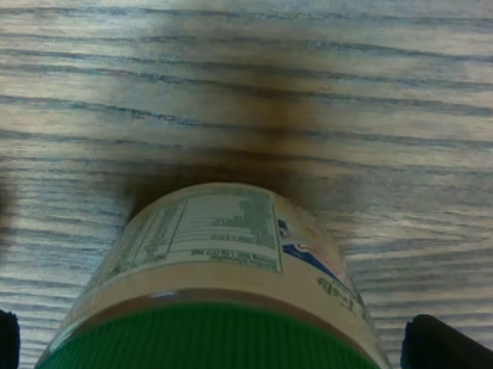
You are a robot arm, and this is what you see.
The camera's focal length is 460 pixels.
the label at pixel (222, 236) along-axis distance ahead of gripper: 0.5cm.
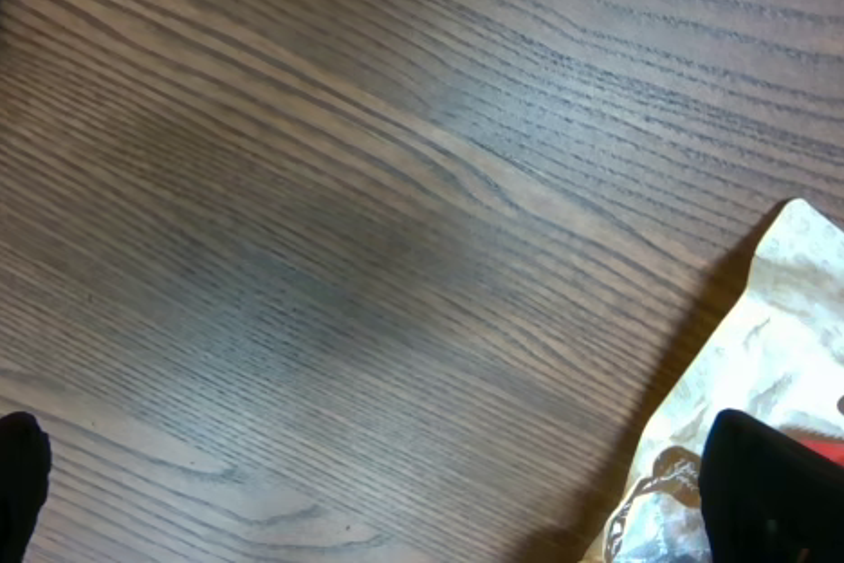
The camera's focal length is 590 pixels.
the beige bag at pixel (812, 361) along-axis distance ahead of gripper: 8.3cm.
